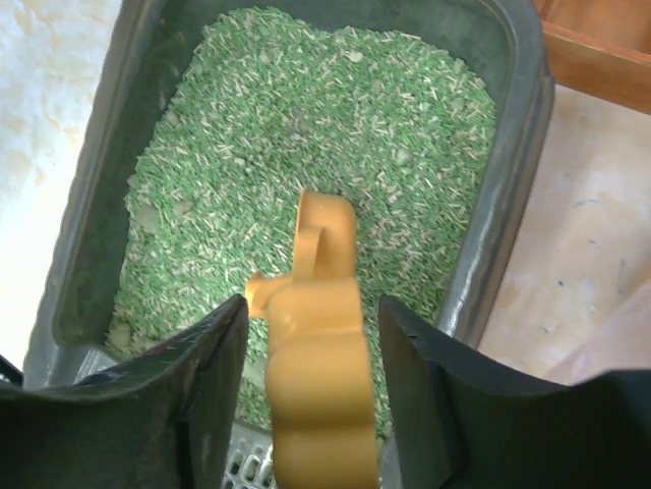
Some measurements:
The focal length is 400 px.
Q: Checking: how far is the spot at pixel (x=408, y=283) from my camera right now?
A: Roughly 10.2 in.
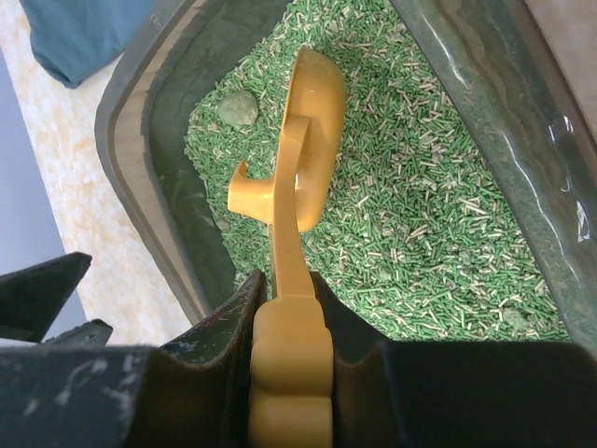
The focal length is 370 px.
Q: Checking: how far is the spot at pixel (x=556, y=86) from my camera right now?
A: Roughly 5.2 in.
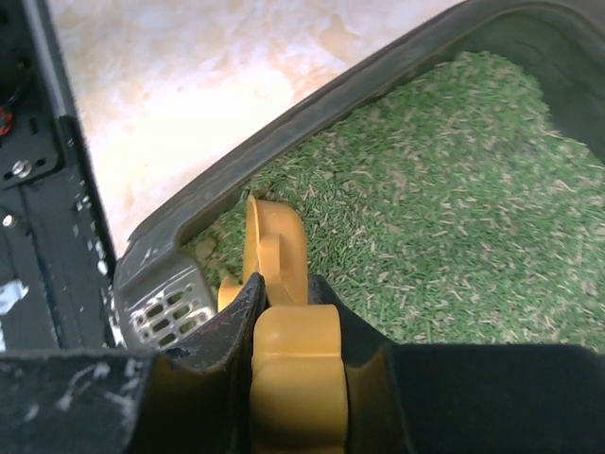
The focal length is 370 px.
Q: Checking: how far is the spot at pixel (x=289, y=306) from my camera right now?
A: Roughly 3.5 in.
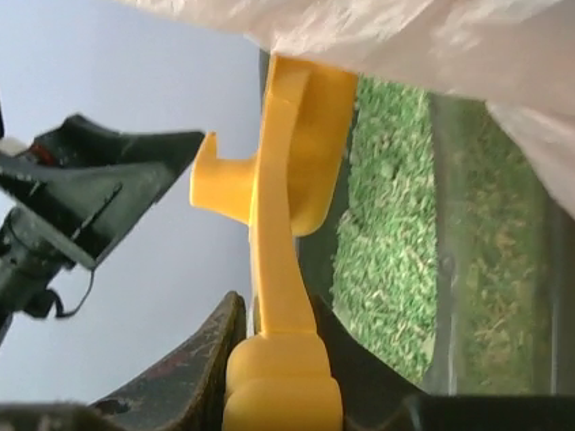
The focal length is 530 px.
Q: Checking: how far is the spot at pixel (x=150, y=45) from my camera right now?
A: Roughly 32.4 in.
